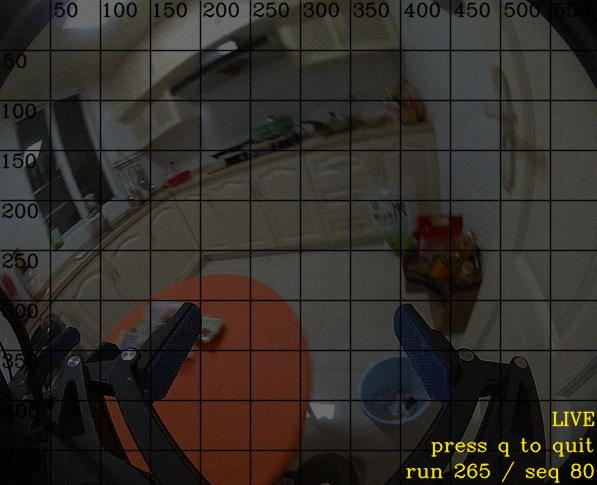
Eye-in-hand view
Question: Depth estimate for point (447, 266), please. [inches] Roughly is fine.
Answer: 32

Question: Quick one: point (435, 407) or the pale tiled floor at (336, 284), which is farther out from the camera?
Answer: pale tiled floor at (336, 284)

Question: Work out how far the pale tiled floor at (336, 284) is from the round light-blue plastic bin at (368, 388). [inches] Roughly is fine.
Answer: 31

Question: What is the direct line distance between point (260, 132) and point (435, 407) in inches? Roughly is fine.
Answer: 71

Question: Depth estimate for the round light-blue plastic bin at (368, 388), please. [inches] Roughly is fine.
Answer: 25

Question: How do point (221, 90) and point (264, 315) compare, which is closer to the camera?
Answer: point (264, 315)

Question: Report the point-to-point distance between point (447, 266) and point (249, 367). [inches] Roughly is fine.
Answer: 35

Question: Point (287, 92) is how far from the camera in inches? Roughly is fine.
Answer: 63

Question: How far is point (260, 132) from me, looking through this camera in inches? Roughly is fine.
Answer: 56

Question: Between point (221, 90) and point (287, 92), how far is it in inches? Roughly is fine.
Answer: 25

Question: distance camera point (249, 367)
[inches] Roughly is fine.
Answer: 12

